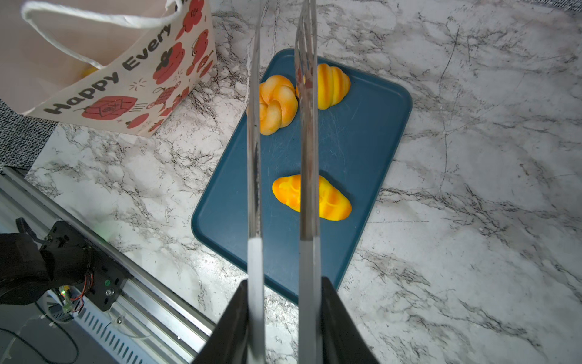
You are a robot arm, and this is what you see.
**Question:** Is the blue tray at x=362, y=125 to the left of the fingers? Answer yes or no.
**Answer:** No.

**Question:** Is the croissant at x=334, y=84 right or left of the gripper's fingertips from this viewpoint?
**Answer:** Right.

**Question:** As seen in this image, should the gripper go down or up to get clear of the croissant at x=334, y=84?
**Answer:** Down.

